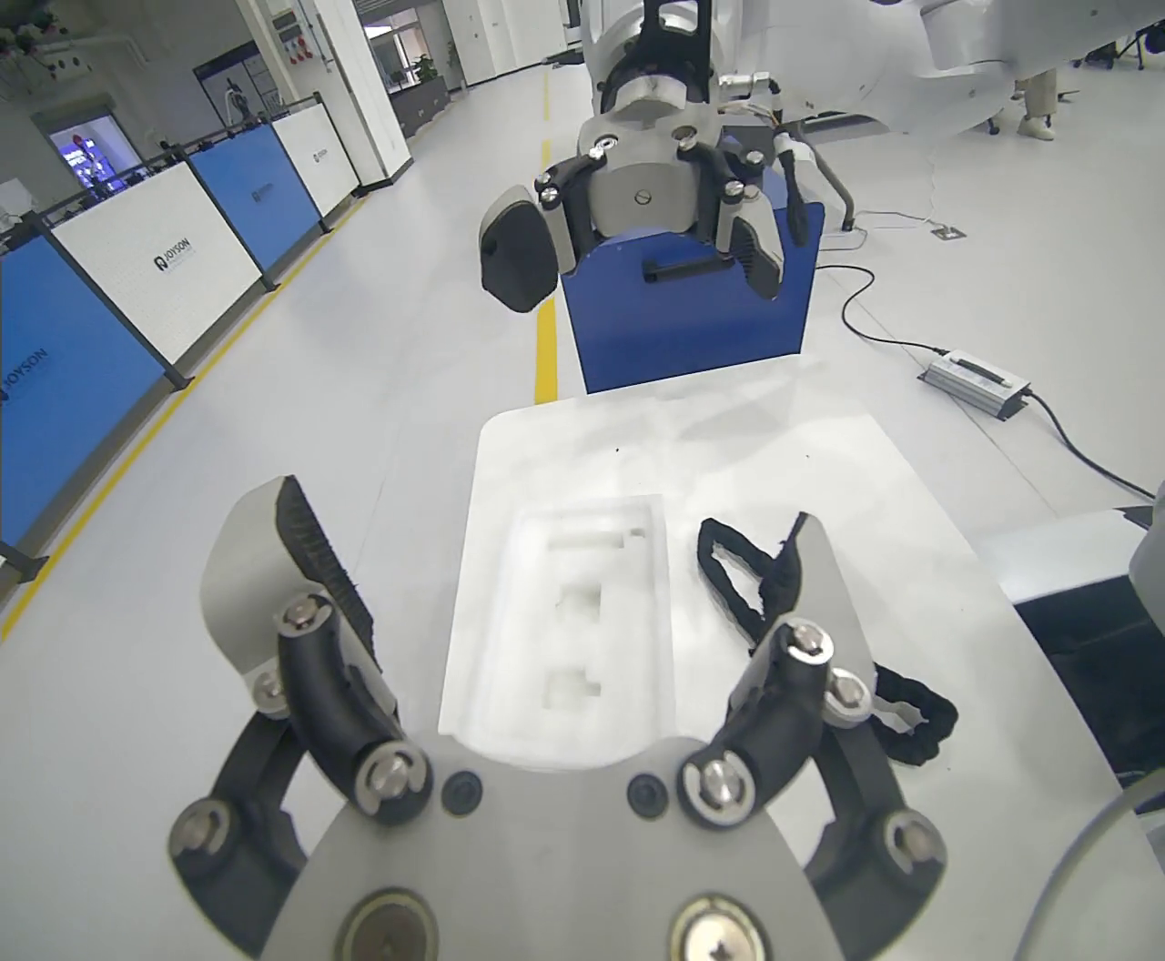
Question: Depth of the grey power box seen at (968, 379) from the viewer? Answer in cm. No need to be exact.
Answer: 129 centimeters.

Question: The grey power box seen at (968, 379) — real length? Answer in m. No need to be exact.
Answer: 0.29 meters.

